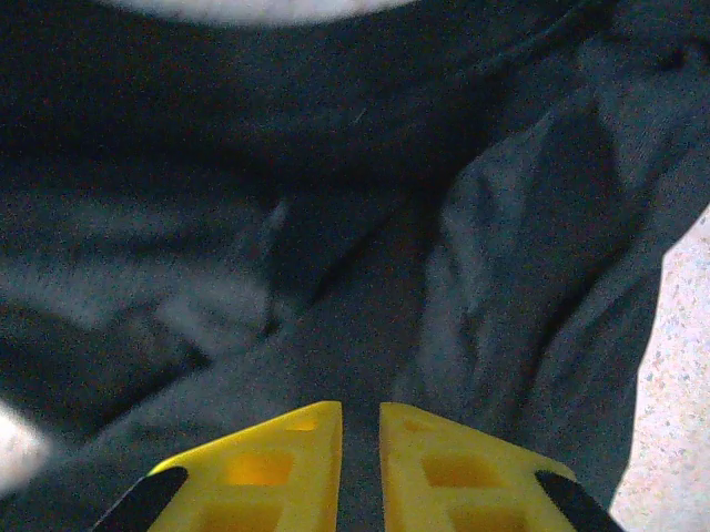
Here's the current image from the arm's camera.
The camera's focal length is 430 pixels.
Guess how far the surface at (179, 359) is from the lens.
122 millimeters.
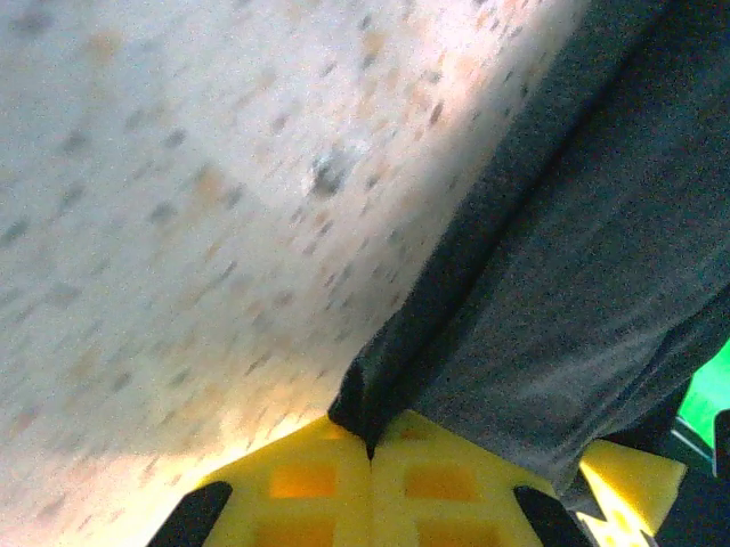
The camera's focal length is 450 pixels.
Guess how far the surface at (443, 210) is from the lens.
85 millimeters.
